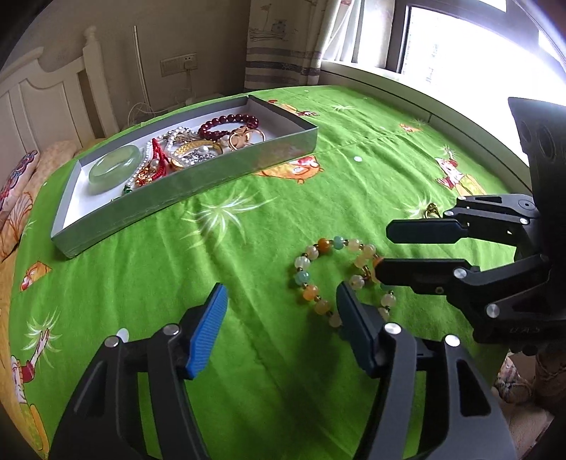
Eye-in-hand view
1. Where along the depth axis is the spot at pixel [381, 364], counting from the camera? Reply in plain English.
Along the camera's viewing axis, the spot at pixel [381, 364] is 0.057m out.
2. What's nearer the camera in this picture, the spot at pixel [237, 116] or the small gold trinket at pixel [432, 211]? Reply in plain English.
Of the spot at pixel [237, 116] and the small gold trinket at pixel [432, 211], the one in front from the camera's view is the small gold trinket at pixel [432, 211].
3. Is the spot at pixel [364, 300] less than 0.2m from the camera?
Yes
